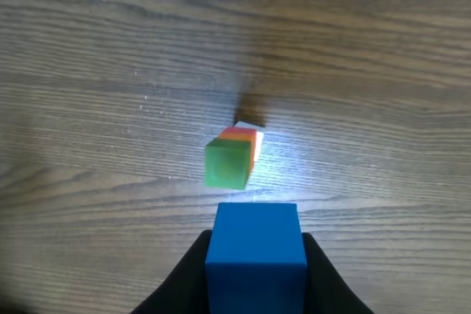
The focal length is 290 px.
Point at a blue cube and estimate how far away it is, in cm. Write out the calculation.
Pixel: (255, 257)
Endpoints: (206, 258), (305, 258)
Apparent size = 305 - 206 = 99 px
Physical size ≈ 2.5 cm
Depth = focal length × physical size / apparent size = 290 × 2.5 / 99 = 7.3 cm
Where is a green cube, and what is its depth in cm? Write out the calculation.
Pixel: (228, 152)
Endpoints: (205, 161), (250, 166)
Apparent size = √((250 - 205)² + (166 - 161)²) = 45 px
Physical size ≈ 2.8 cm
Depth = focal length × physical size / apparent size = 290 × 2.8 / 45 = 18.0 cm
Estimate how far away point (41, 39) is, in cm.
26.8
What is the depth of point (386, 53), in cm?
24.5
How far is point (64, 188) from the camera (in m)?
0.303
